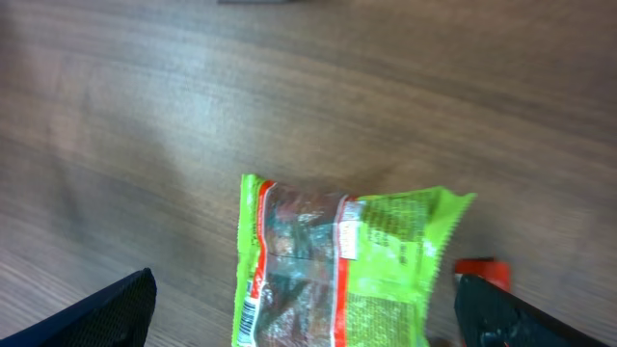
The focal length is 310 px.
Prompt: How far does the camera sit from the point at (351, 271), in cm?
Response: 19.2 centimeters.

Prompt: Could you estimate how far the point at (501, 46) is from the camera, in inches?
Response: 8.8 inches.

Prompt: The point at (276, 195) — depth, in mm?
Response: 244 millimeters.

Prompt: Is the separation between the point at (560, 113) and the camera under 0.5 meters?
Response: Yes.

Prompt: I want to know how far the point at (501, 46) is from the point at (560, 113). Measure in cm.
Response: 6.2 centimeters.

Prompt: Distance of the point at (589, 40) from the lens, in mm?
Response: 213 millimeters.

